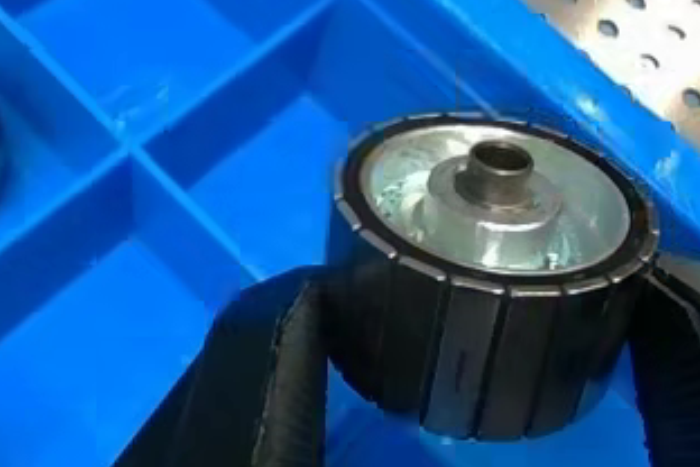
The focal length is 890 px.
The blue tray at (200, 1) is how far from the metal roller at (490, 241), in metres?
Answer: Around 0.140 m.
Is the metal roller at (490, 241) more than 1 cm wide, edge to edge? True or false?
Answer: True
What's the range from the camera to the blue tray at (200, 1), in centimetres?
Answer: Roughly 21.3 cm.
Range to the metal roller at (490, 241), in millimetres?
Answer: I'd estimate 93 mm.
